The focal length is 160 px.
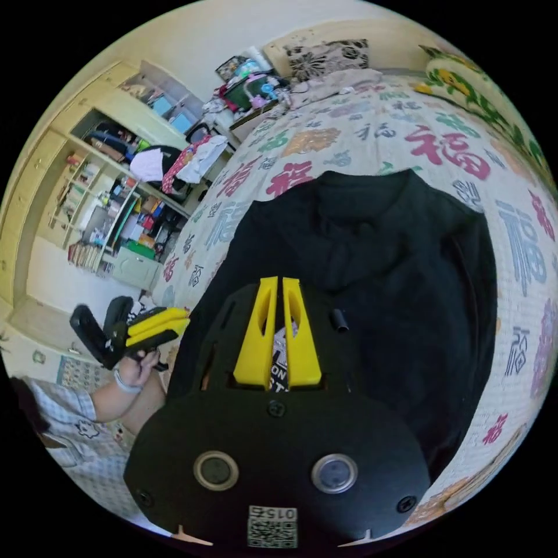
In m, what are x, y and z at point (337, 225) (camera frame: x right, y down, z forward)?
(0.098, -0.095, 0.247)

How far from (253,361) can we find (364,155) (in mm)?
422

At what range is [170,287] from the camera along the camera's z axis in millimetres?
528

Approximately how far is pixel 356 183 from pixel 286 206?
0.477 feet

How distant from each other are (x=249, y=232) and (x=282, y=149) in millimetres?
366

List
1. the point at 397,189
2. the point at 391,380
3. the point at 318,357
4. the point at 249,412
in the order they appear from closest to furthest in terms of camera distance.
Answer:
the point at 249,412, the point at 318,357, the point at 391,380, the point at 397,189

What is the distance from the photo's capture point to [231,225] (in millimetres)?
427

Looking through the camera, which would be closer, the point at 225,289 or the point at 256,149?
the point at 225,289

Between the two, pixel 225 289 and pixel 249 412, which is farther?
pixel 225 289

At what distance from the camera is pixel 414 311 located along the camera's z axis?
0.502 ft

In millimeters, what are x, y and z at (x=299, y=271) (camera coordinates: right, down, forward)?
(35, -20, 258)

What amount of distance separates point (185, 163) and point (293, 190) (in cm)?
122.2

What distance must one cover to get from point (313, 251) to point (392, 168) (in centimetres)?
23.4

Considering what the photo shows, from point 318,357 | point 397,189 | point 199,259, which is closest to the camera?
point 318,357

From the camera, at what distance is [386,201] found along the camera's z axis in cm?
20.4

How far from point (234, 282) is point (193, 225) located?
1.454 ft

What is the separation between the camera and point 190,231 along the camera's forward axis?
59.6cm

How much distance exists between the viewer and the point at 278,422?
4.1 cm

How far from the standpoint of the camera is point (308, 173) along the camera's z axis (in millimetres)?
332

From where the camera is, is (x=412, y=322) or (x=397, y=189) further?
(x=397, y=189)

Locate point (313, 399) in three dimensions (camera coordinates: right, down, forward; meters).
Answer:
(0.012, 0.040, 0.047)

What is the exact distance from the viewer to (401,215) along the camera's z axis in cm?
18.6

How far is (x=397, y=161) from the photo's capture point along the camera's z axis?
0.216 metres
